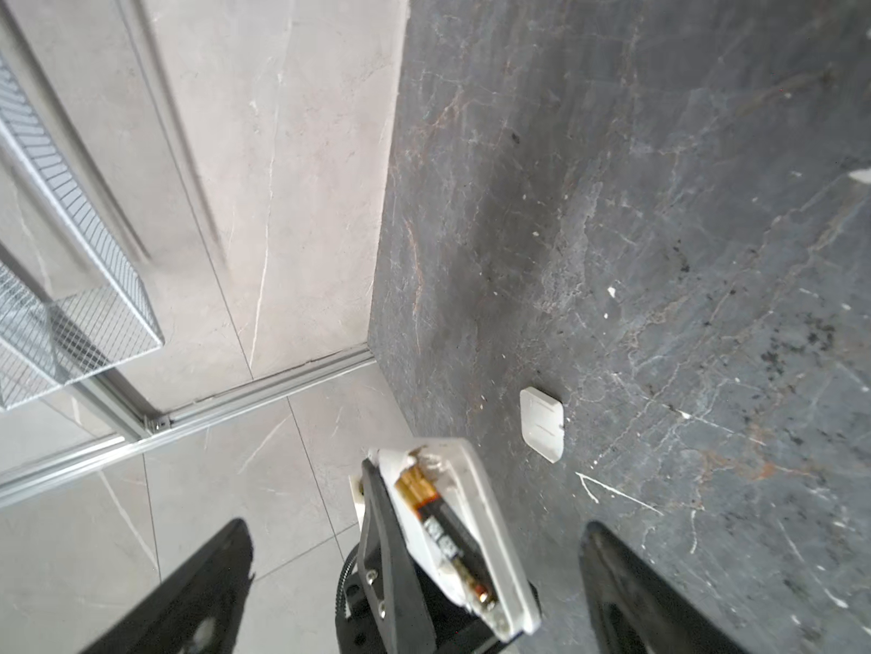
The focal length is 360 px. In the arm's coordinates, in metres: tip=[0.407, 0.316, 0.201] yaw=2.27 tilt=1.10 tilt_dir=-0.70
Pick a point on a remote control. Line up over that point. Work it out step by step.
Remote control: at (467, 497)
Where the gripper would land: (472, 503)
Error right in the picture ~ -0.002 m
Error up in the picture ~ -0.001 m
Picture right, in the arm's axes = (cos(yaw), sin(yaw)) = (cos(2.27), sin(2.27)) = (-0.644, 0.765)
Picture up, in the arm's axes = (-sin(yaw), cos(yaw)) = (-0.765, -0.644)
Move = error right * picture right + error up * picture up = -0.002 * (-0.644, 0.765) + (-0.001) * (-0.765, -0.644) = (0.002, -0.001) m
Goal = tip + move = (0.407, 0.316) + (0.002, -0.001) = (0.409, 0.315) m
Length of the move = sqrt(0.002**2 + (-0.001)**2) = 0.002 m
Lined up before moving (within 0.02 m)? 0.002 < 0.02, so yes
